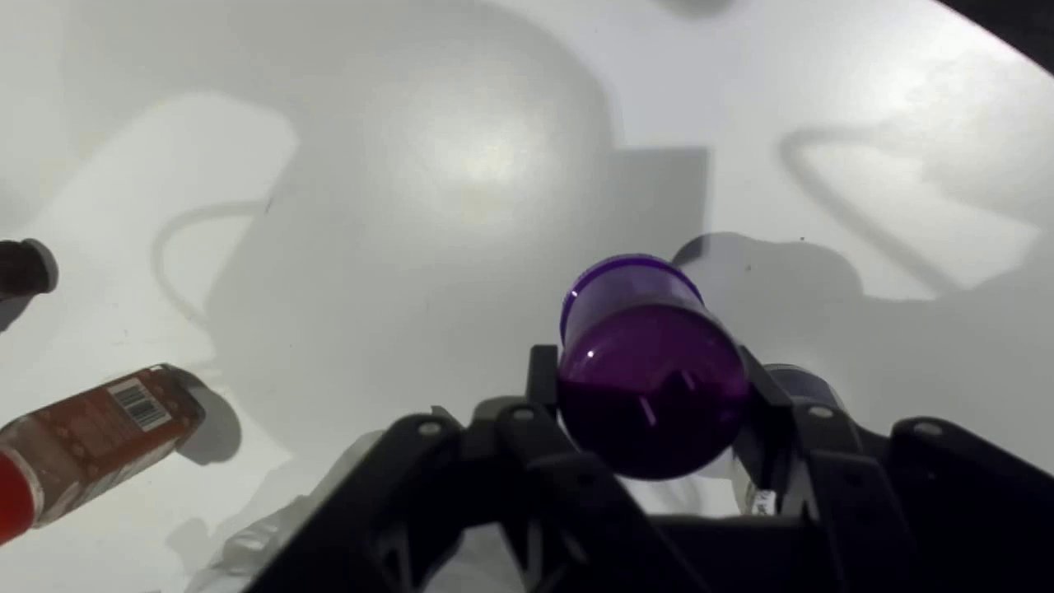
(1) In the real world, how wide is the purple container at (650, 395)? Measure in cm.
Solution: 4.2 cm
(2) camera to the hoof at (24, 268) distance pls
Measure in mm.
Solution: 343 mm
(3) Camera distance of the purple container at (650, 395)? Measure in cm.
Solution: 13.6 cm
